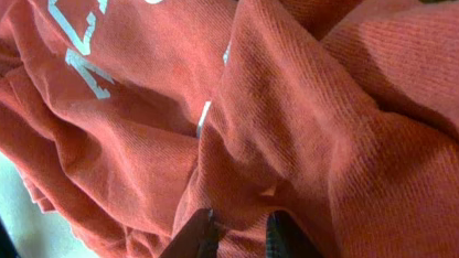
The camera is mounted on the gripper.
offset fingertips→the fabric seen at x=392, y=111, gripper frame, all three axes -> 3.2cm right, 3.7cm up, 0.5cm back
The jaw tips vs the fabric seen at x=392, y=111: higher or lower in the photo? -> lower
